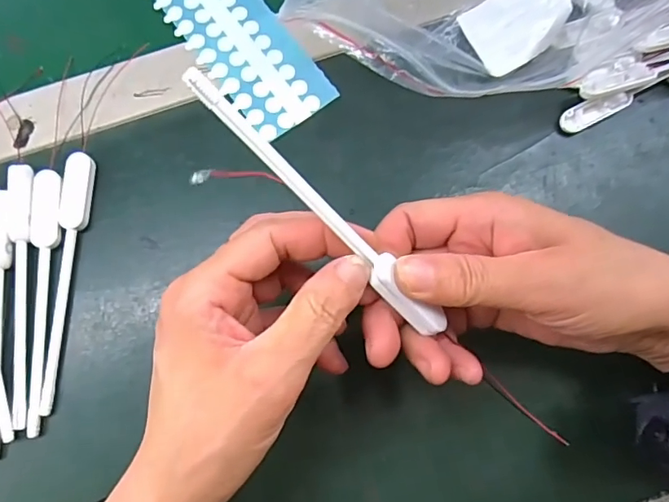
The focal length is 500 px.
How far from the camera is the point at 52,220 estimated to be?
278 millimetres

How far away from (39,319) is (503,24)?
0.319m

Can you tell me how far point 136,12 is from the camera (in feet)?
1.062

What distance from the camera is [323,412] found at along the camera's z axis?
0.273 metres

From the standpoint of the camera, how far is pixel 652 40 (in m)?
0.307

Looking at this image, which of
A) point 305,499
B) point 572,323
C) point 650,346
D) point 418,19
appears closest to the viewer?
point 572,323

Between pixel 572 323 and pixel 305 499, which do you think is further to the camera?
pixel 305 499

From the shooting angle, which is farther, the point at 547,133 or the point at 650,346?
the point at 547,133

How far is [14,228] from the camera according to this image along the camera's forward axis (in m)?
0.273

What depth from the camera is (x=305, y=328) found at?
189 mm

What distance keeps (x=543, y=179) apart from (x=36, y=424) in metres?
0.316

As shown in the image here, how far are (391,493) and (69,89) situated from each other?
0.990 feet

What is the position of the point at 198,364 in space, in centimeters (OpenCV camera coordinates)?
(-5.1, 4.2, 18.5)

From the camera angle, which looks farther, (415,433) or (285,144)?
(285,144)

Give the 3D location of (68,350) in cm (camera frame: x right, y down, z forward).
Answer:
(-14.7, 5.5, 27.1)

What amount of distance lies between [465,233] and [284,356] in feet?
0.309

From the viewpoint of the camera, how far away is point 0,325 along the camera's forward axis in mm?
267

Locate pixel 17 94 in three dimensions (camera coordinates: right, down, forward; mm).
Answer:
(-196, -97, 302)

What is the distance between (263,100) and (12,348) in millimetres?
201

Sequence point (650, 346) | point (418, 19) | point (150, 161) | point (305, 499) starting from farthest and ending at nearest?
1. point (418, 19)
2. point (150, 161)
3. point (305, 499)
4. point (650, 346)

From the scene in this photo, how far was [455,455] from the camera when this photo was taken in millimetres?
271

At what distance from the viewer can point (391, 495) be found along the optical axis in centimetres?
26.3

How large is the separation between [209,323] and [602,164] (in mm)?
253
